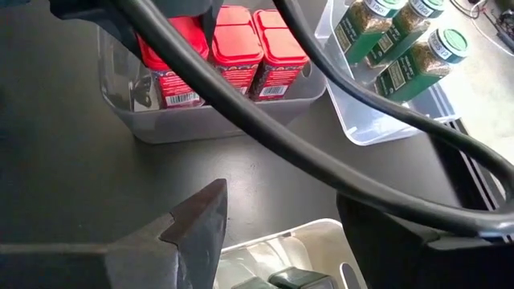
* **fingertip advance needed to reach the pale tub at x=277, y=244:** 12cm
* **Aim at the pale tub at x=277, y=244 image vertical direction:** down
